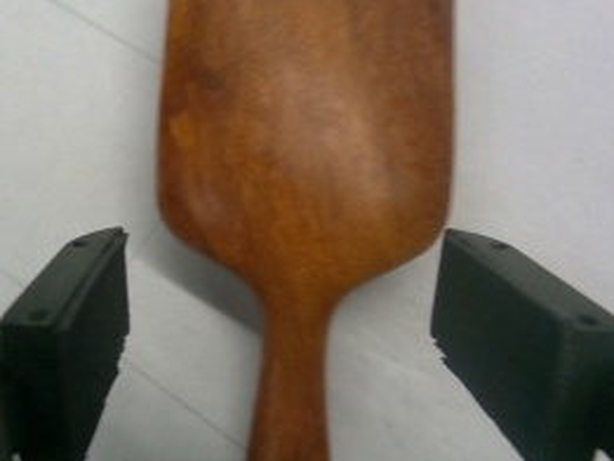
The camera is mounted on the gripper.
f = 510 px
**depth from camera for the reddish-brown wooden paddle hairbrush at [307, 135]**
roughly 13.4 cm

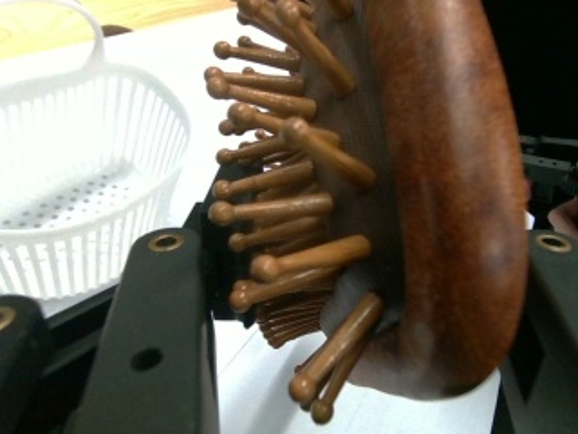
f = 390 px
**depth from camera for the point at [103, 310]**
roughly 8.1 cm

